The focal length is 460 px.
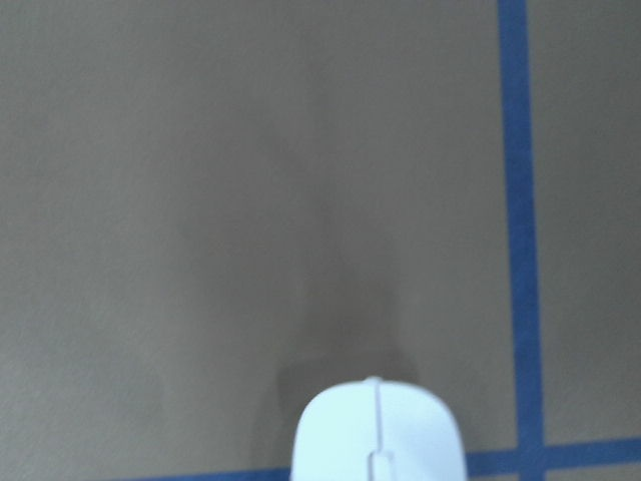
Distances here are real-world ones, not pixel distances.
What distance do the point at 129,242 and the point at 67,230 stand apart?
2.2 cm

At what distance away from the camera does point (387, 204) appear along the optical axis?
166mm

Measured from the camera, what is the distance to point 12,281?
0.550ft

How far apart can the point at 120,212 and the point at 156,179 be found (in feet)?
0.058

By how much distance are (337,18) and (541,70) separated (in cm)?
7.4

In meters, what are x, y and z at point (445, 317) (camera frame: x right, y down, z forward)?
(0.046, 0.027, 0.170)

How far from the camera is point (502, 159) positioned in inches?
6.53

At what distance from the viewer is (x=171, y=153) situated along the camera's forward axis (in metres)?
0.164

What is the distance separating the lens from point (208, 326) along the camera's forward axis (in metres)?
0.170

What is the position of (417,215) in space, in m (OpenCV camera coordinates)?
(0.035, -0.010, 0.167)

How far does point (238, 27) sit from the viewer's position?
159 mm

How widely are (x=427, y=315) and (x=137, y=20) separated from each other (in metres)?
0.145

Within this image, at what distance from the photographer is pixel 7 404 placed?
17.1cm

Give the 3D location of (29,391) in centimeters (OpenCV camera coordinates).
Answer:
(-10.8, 5.5, 17.2)

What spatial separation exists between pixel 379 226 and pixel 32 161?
0.408ft

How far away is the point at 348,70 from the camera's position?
0.529 ft

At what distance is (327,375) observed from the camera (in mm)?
173

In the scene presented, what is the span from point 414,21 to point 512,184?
2.62 inches
